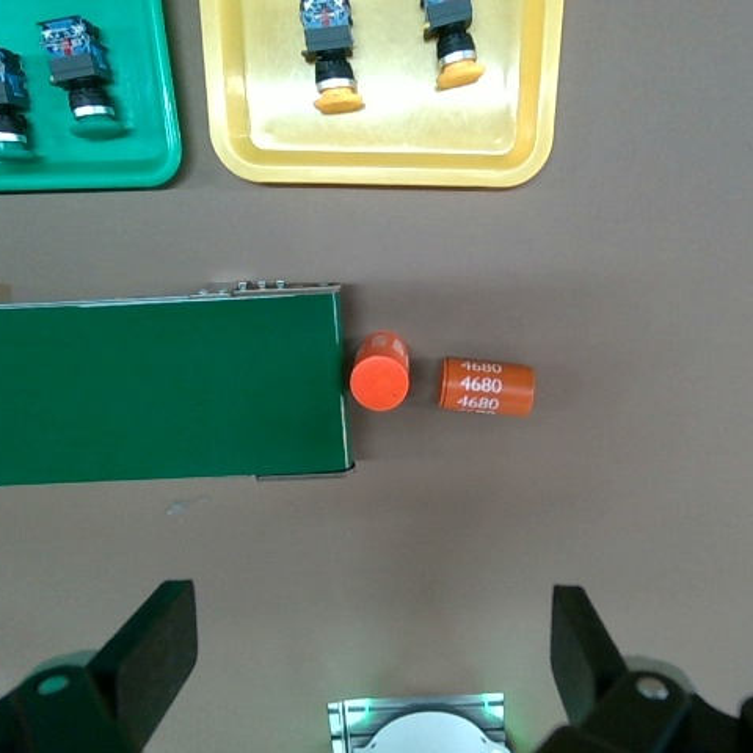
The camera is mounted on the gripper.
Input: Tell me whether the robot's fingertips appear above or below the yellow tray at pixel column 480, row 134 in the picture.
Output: below
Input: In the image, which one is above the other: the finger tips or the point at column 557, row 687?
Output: the finger tips
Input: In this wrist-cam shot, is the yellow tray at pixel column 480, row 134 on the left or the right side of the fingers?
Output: right
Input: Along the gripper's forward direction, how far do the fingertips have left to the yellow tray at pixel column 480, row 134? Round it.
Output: roughly 36 centimetres
